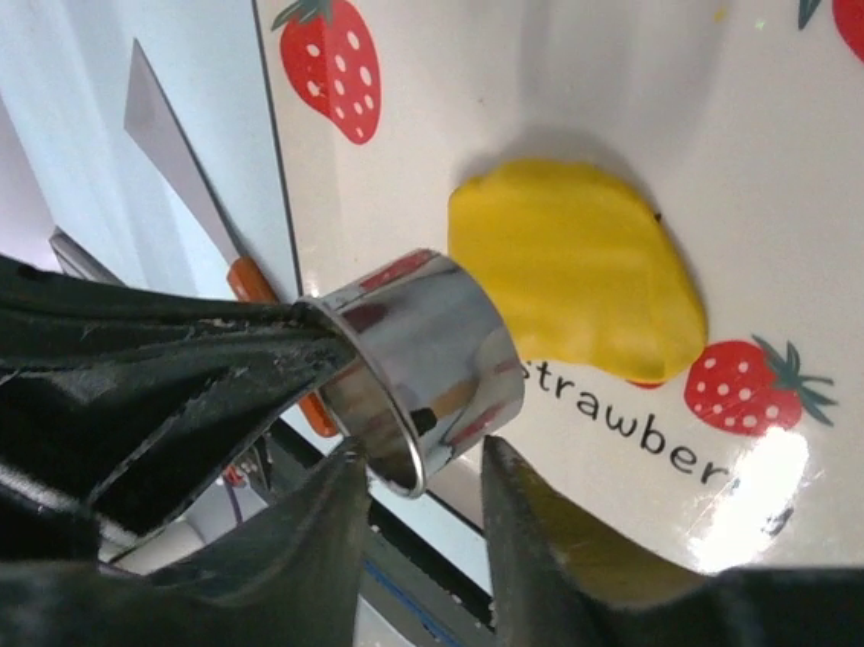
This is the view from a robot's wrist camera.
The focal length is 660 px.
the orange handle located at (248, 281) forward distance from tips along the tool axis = 20 centimeters
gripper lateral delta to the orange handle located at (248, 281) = 10 centimeters to the left
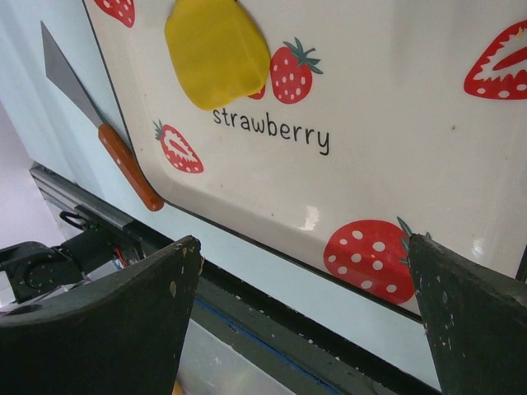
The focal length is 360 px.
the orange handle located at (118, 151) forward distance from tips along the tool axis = 21 centimeters
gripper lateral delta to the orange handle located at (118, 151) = 21 centimeters to the left
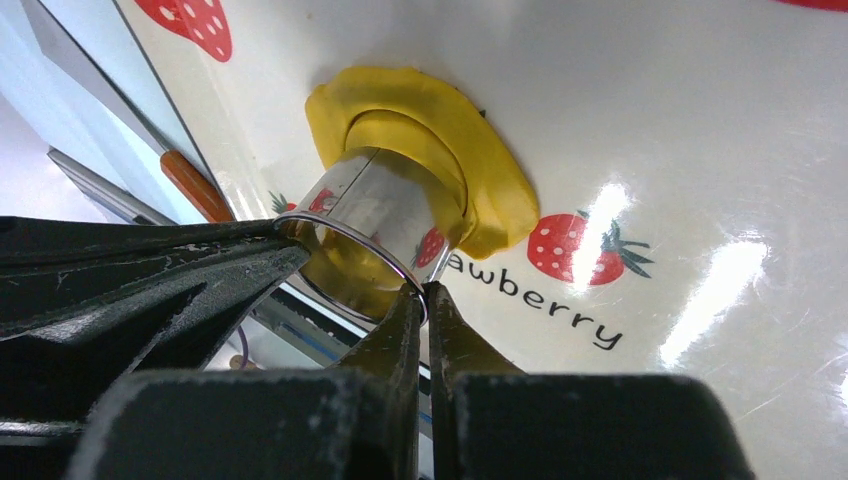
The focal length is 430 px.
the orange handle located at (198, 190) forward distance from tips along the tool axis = 14 centimeters
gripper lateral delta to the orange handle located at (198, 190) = 16 centimeters to the left
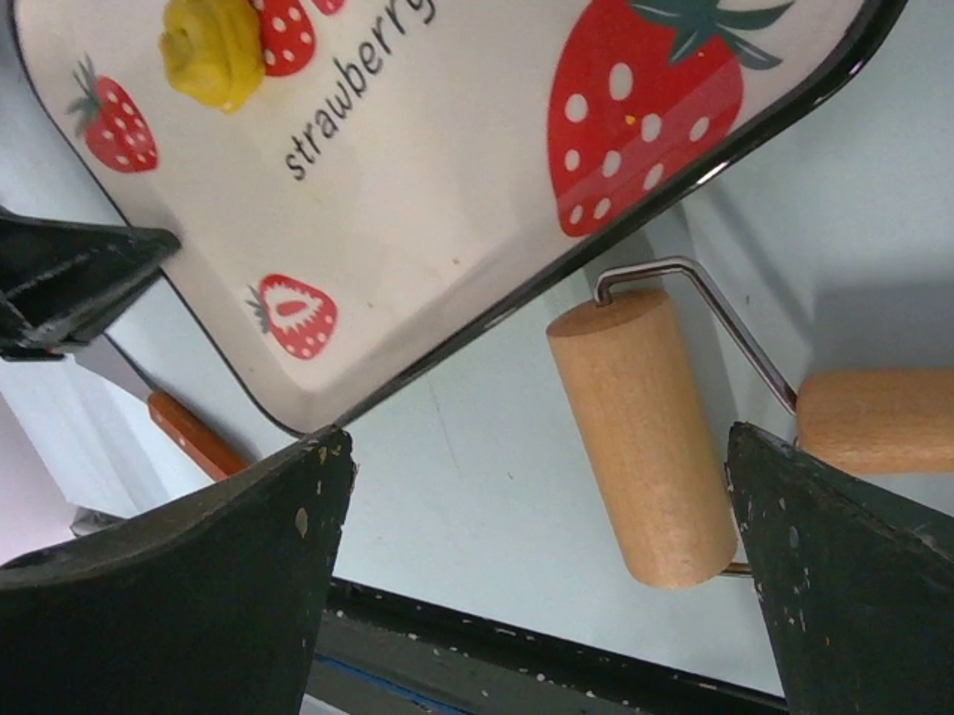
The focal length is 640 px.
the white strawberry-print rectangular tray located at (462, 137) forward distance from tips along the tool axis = 12 centimeters
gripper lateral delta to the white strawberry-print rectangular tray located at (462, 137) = 3 centimeters to the left
